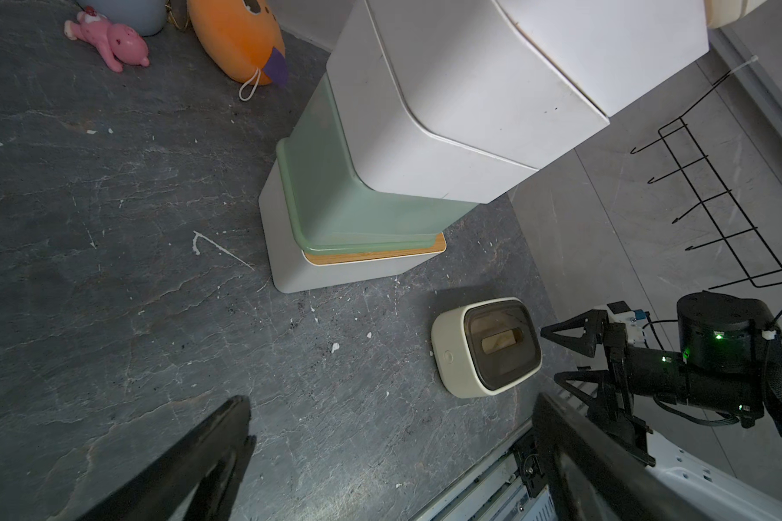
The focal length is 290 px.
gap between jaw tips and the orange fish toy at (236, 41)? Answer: I estimate 418 mm.
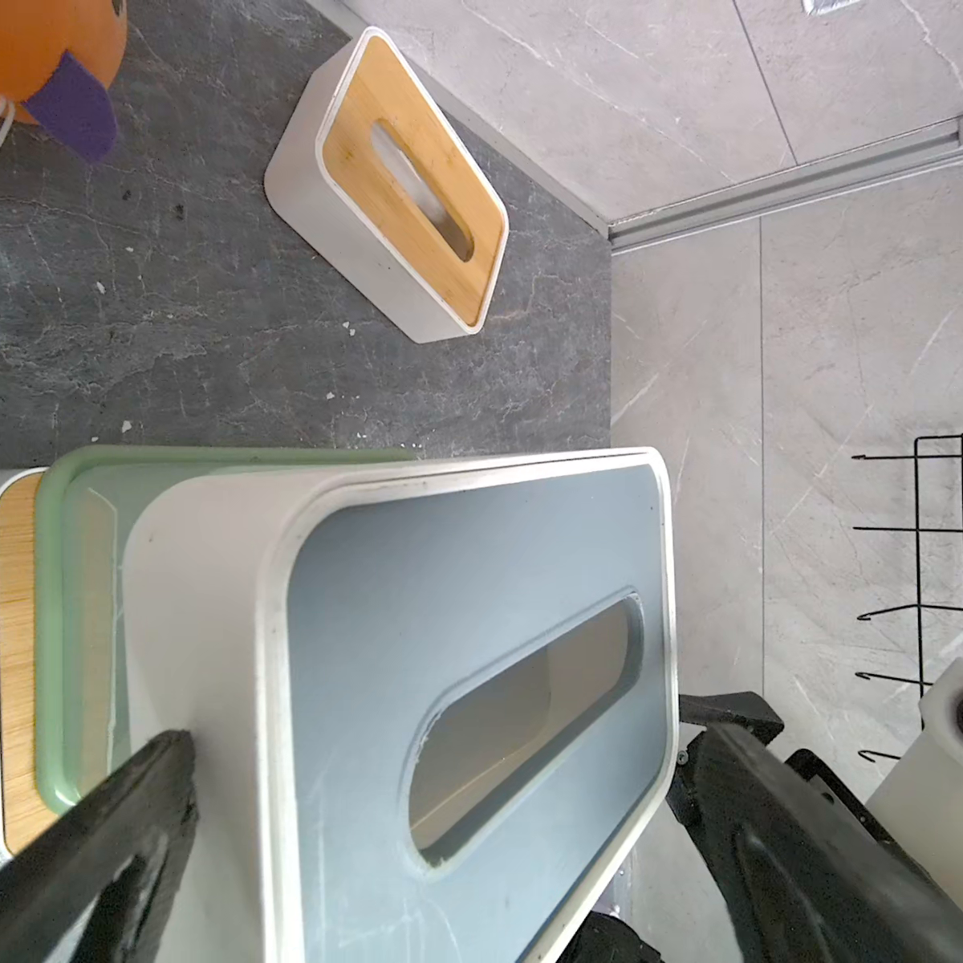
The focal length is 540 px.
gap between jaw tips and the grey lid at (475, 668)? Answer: I estimate 31 mm.
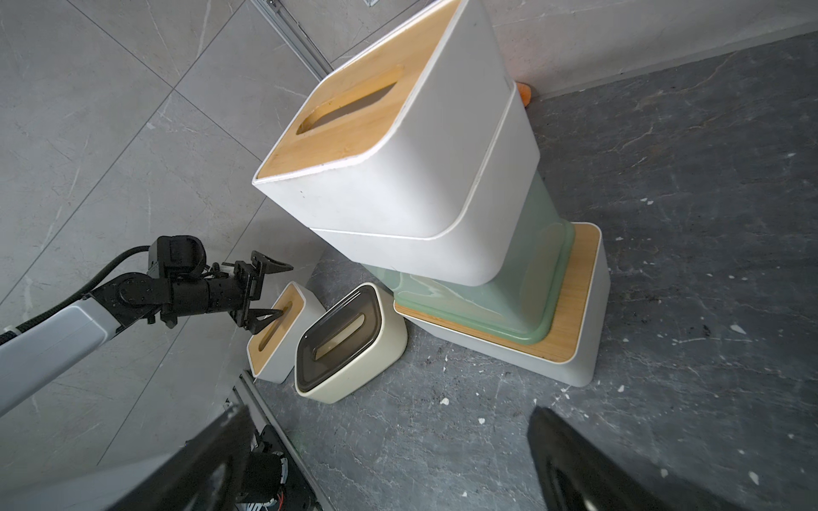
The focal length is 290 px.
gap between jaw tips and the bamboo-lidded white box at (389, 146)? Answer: I estimate 98 mm.
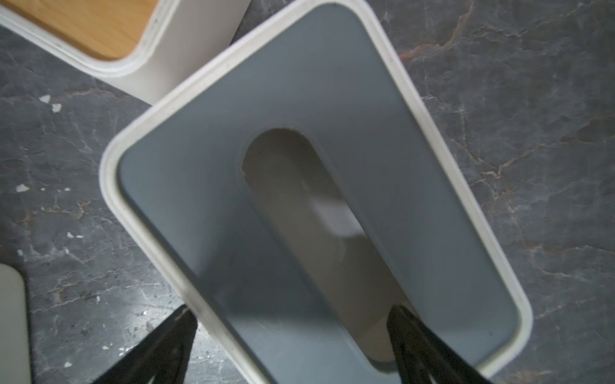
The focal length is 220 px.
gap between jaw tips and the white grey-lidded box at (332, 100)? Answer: I estimate 87 mm.
